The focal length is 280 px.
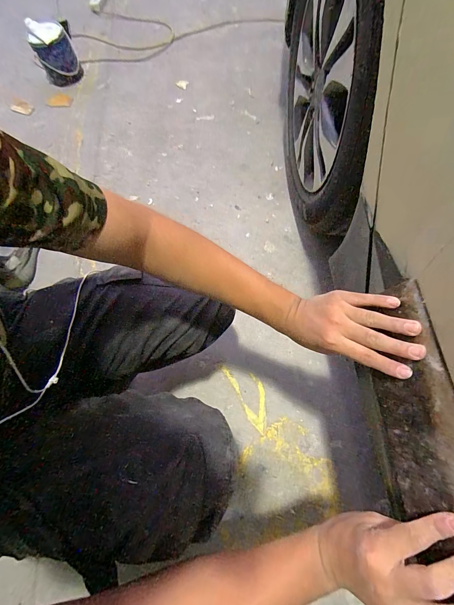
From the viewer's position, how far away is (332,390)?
2.279 ft

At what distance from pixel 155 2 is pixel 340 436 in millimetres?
1941

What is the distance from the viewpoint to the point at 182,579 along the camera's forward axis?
11.66 inches

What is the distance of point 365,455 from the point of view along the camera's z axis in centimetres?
63.6

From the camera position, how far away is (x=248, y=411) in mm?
705

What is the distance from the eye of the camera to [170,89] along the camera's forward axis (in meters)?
1.16

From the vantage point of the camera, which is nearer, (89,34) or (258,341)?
(258,341)

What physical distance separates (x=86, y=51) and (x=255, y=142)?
103.9cm

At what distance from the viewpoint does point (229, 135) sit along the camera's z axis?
1.03 meters

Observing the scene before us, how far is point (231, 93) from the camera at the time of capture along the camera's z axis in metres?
1.07

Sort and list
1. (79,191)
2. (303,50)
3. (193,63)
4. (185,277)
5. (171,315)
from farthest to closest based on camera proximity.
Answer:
(193,63), (303,50), (171,315), (185,277), (79,191)

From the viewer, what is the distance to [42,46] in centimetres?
110.5

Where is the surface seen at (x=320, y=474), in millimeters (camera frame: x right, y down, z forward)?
(211, 388, 642)

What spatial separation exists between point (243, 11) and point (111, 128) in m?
0.83

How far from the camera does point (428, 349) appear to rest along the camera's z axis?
299 millimetres

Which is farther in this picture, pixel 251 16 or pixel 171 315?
pixel 251 16

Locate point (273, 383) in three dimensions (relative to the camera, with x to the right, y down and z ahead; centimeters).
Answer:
(11.8, 20.7, 72.6)

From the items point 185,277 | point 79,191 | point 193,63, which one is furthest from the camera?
point 193,63

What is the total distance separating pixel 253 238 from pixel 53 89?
1146 millimetres

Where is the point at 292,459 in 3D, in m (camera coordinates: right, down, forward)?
(0.152, 0.365, 0.660)

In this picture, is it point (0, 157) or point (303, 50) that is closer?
point (0, 157)

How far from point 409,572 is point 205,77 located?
145.6 centimetres

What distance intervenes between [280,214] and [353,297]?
1.939ft
